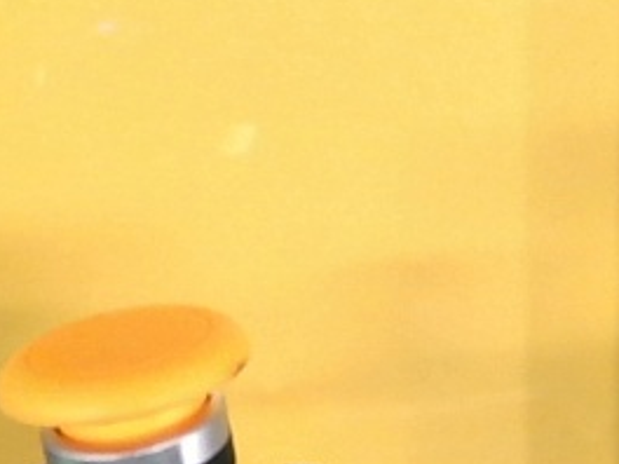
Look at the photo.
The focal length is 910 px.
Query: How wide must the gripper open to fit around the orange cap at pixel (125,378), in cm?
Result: 3.8
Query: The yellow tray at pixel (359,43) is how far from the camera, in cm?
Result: 24.8
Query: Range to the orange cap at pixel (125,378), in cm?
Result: 13.2
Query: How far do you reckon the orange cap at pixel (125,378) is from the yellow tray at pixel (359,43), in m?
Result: 0.145
